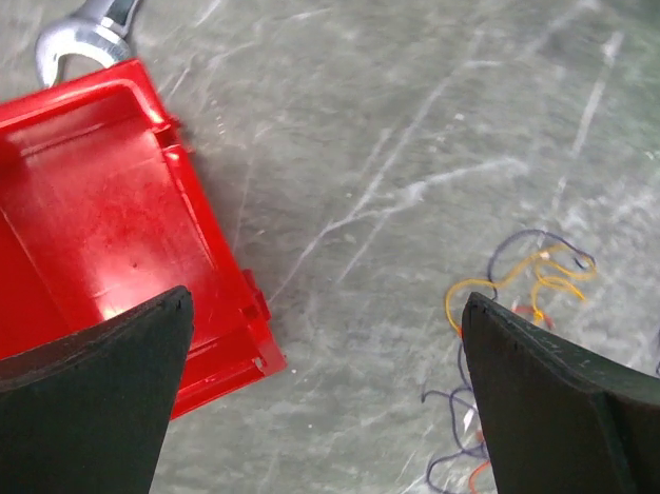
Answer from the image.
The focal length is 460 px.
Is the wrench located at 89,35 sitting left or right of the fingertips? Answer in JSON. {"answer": "left"}
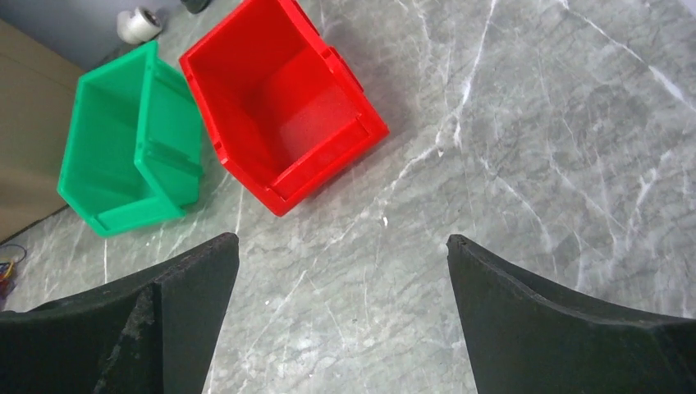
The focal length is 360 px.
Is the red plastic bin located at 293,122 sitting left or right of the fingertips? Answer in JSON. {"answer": "left"}
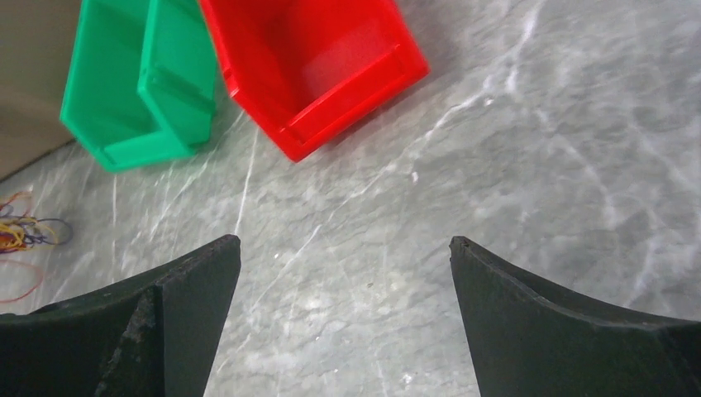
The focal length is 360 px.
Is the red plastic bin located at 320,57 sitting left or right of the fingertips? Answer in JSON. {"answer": "left"}
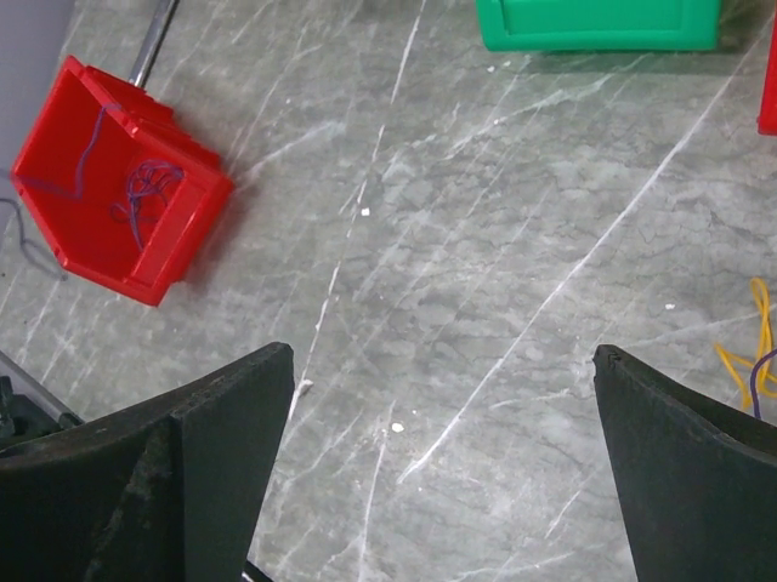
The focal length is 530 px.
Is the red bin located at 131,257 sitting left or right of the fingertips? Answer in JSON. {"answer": "left"}
